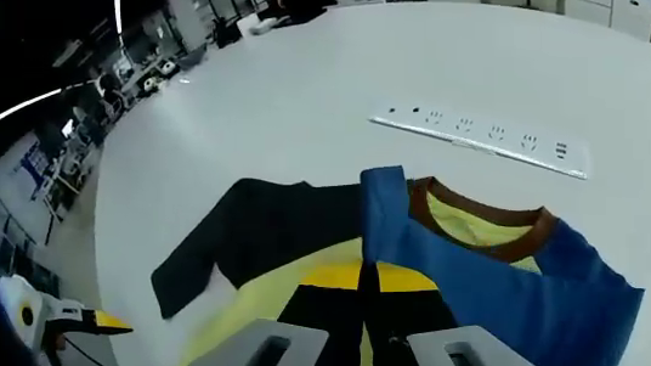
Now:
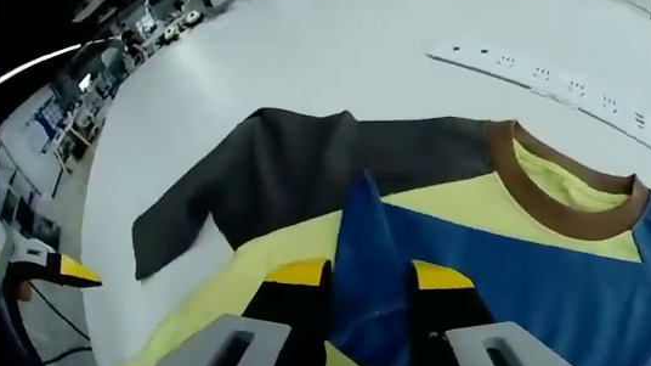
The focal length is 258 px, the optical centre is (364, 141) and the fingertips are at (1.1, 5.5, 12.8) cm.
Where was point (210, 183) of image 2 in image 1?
[212, 239]
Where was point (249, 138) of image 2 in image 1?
[237, 202]
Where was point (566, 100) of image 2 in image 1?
[484, 147]
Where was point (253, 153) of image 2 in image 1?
[242, 214]
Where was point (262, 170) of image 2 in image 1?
[251, 229]
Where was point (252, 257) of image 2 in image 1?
[250, 293]
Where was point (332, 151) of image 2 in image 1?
[298, 213]
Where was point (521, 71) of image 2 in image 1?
[446, 125]
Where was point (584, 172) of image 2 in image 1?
[490, 212]
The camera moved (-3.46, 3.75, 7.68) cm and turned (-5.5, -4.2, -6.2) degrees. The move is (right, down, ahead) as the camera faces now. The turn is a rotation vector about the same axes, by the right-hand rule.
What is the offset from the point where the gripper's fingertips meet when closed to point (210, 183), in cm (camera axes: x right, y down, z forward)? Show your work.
In image 1: (212, 239)
Lens distortion: too large to triangulate
Estimated depth ≈ 21.4 cm
Right of the camera ≈ -14.9 cm
Down from the camera ≈ 4.0 cm
From the fingertips = (right, down, depth) − fingertips = (-14.9, 4.0, 21.4) − (1.1, 5.5, 12.8) = (-16.0, -1.5, 8.6) cm
Between the fingers? no
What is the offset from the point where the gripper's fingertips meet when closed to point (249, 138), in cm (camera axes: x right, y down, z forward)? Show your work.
In image 1: (237, 202)
Lens distortion: too large to triangulate
Estimated depth ≈ 23.5 cm
Right of the camera ≈ -11.3 cm
Down from the camera ≈ -0.3 cm
From the fingertips = (right, down, depth) − fingertips = (-11.3, -0.3, 23.5) − (1.1, 5.5, 12.8) = (-12.4, -5.8, 10.7) cm
Between the fingers? no
